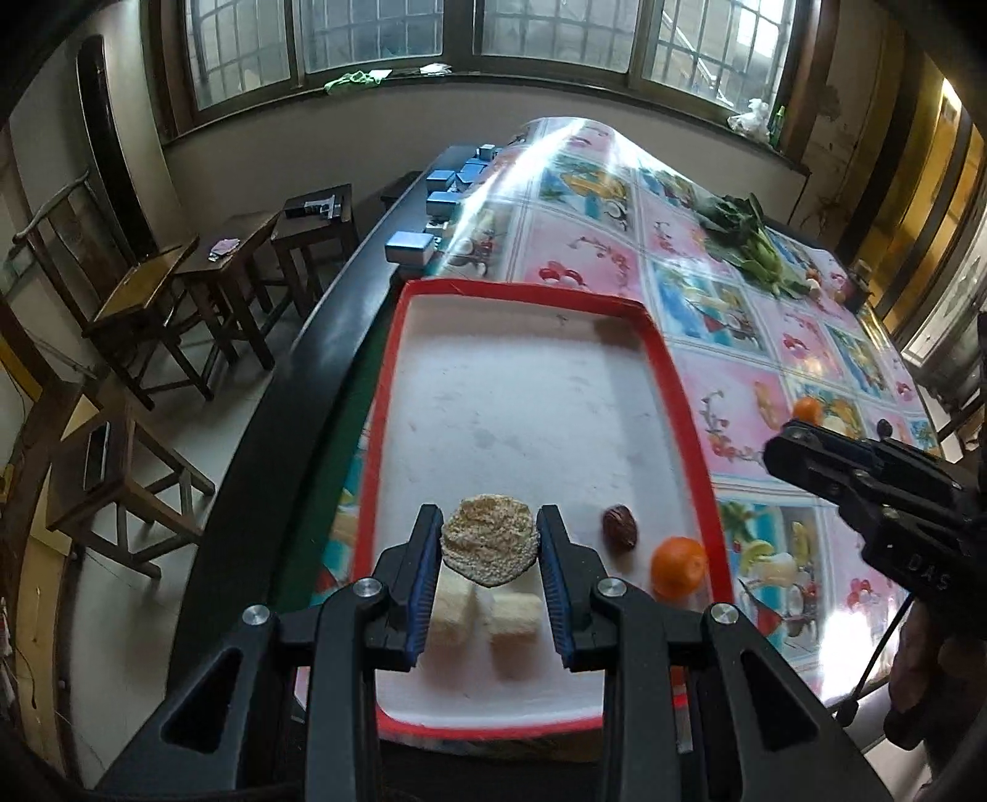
Prompt: Is the red-rimmed white tray located at (540, 396) or is the grainy slice located at (491, 535) the farther one from the camera?
(a) the grainy slice
(b) the red-rimmed white tray
Response: b

Prompt: gripper aperture needed for the grainy slice located at (491, 535), in meters?
Response: 0.028 m.

